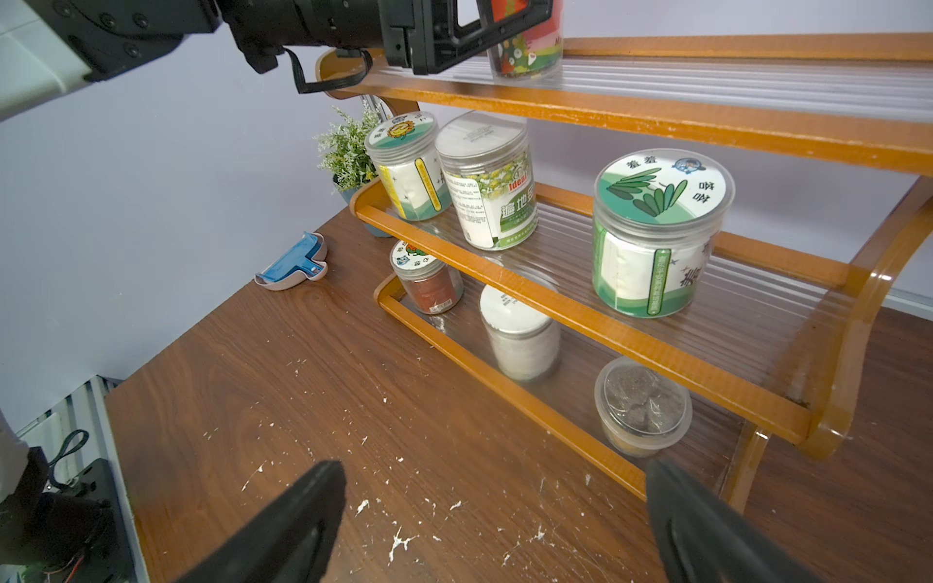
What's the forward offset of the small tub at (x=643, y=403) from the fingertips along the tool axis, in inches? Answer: 6.4 in
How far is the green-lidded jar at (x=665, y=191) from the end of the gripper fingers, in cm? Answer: 20.1 cm
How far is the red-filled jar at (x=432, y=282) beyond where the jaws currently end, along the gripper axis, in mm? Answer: 346 mm
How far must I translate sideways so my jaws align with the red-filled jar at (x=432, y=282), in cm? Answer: Left by 6.9 cm
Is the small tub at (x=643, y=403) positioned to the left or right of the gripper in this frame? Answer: Right
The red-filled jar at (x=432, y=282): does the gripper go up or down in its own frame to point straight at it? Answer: Down
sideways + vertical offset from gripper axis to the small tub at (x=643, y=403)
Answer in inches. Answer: Right by 5.7 in, then down by 5.0 in
